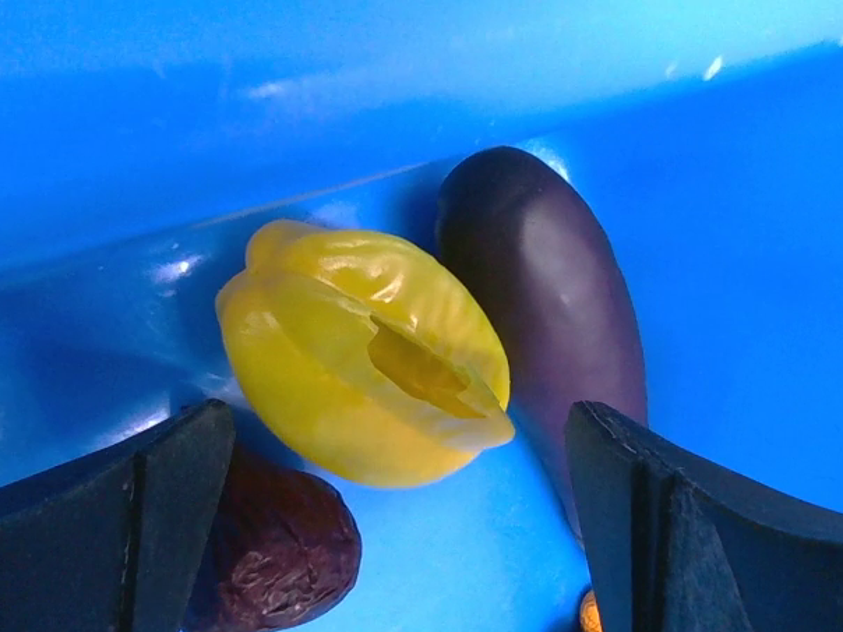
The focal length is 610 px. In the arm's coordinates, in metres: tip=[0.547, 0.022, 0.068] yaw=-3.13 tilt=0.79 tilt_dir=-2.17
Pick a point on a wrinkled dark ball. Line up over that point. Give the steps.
Wrinkled dark ball: at (278, 551)
Going straight down, the gripper lands at: (397, 410)
Gap right in the picture ≈ -0.030 m
Gap up in the picture ≈ -0.032 m
Picture right, in the arm's axes = (cos(yaw), sin(yaw)) = (cos(-3.13), sin(-3.13)) = (-1.000, -0.012)
Picture up, in the arm's axes = (-sin(yaw), cos(yaw)) = (0.012, -1.000)
Move = gap right · picture right + gap up · picture up = -0.030 · (-1.000, -0.012) + (-0.032) · (0.012, -1.000) = (0.030, 0.032) m
Target = tip + move = (0.547, 0.022) + (0.030, 0.032) = (0.577, 0.054) m
Distance to move = √(0.030² + 0.032²) = 0.044 m
Lined up before moving (within 0.02 m)? 0.044 ≥ 0.02, so no
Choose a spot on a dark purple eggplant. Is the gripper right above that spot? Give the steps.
Dark purple eggplant: at (543, 300)
Going straight down, the gripper lands at: (397, 410)
Gap right in the picture ≈ 0.043 m
Gap up in the picture ≈ 0.024 m
Picture right, in the arm's axes = (cos(yaw), sin(yaw)) = (cos(-3.13), sin(-3.13)) = (-1.000, -0.012)
Picture up, in the arm's axes = (-sin(yaw), cos(yaw)) = (0.012, -1.000)
Move = gap right · picture right + gap up · picture up = 0.043 · (-1.000, -0.012) + 0.024 · (0.012, -1.000) = (-0.043, -0.025) m
Target = tip + move = (0.547, 0.022) + (-0.043, -0.025) = (0.504, -0.003) m
Distance to move = √((-0.043)² + (-0.025)²) = 0.050 m
Lined up (within 0.02 m)? 0.050 ≥ 0.02, so no
